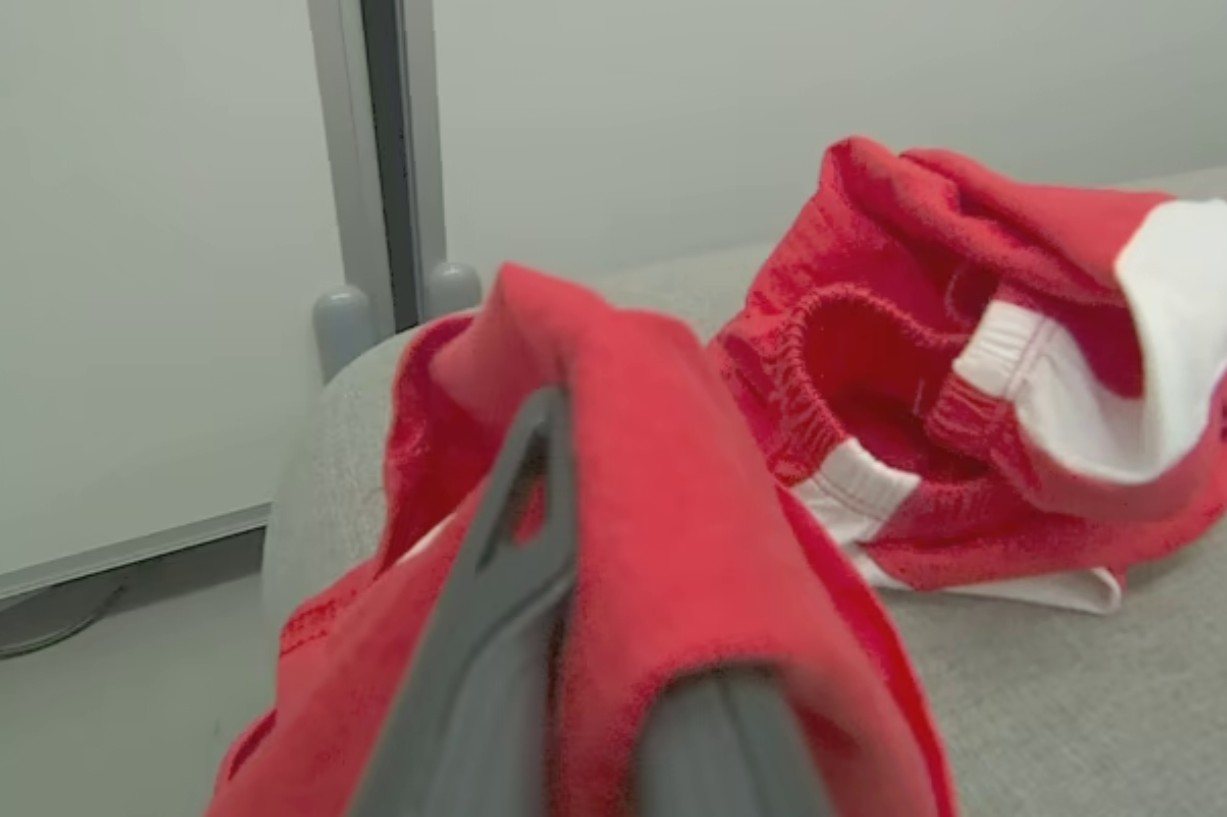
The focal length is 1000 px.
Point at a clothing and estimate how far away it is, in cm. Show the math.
Pixel: (989, 339)
Edges: (956, 590), (1029, 187)
Span in the image = √((1029 − 956)² + (590 − 187)²) = 410 px
Real span ≈ 10.0 cm
Depth = focal length × real span / span in the image = 1000 × 10.0 / 410 = 24.4 cm
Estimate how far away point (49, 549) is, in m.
0.676
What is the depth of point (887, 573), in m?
0.251
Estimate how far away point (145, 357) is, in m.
0.642
